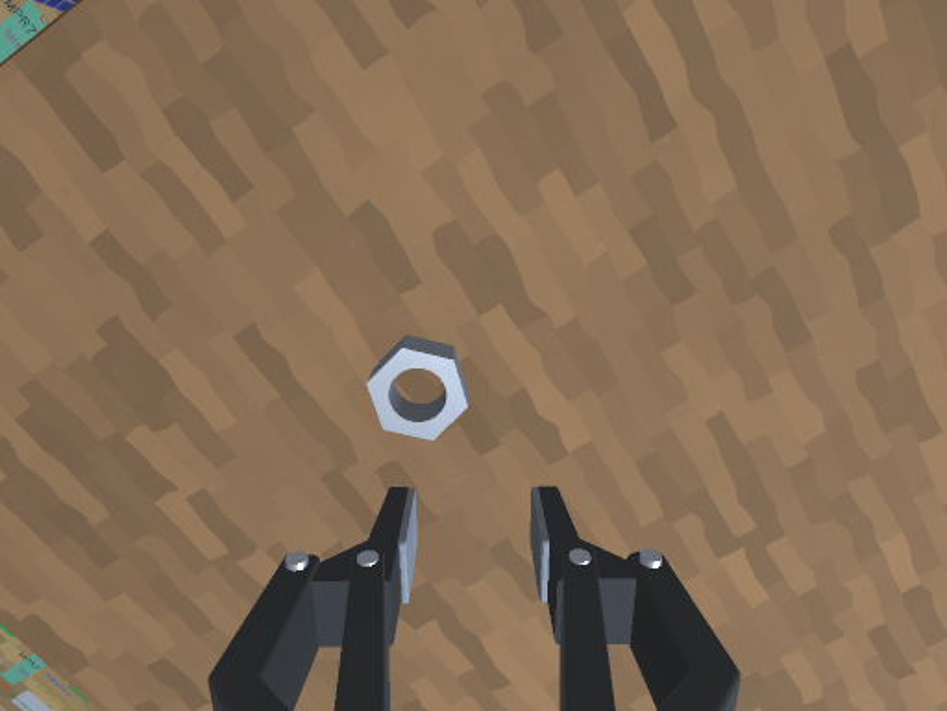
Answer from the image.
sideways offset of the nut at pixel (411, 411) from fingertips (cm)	2.7 to the left
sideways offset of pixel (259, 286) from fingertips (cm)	9.2 to the left
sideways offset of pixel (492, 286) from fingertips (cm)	0.9 to the right
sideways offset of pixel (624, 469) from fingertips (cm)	7.4 to the right
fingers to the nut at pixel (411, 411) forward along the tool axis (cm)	10.2
